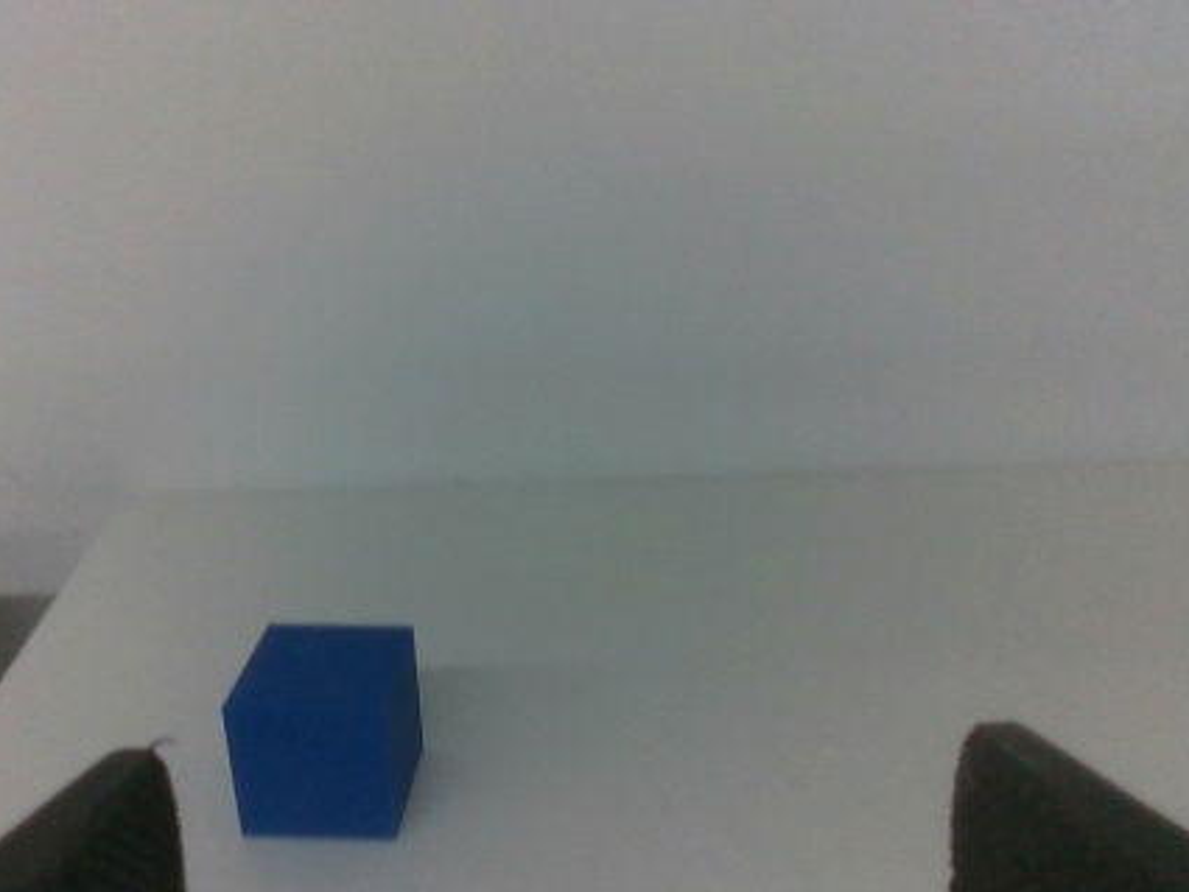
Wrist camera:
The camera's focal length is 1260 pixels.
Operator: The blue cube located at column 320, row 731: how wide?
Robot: ~6.4 centimeters
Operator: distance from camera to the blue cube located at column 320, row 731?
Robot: ~38.7 centimeters
